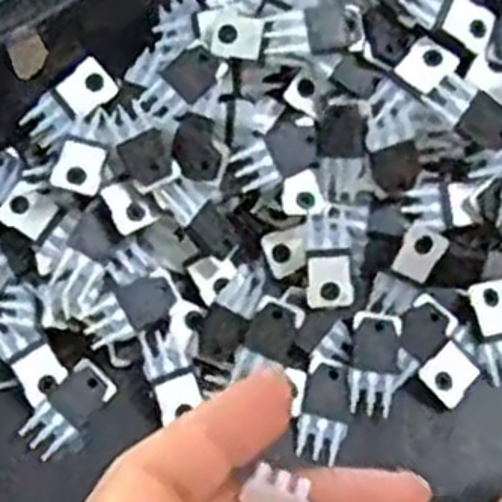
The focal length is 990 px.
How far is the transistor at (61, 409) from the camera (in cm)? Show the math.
Opposite edges: (102, 370), (34, 451)
True span ≈ 3.5 cm
Span in the image = √((102 - 34)² + (451 - 370)²) = 106 px
Distance = focal length × true span / span in the image = 990 × 3.5 / 106 = 32.7 cm
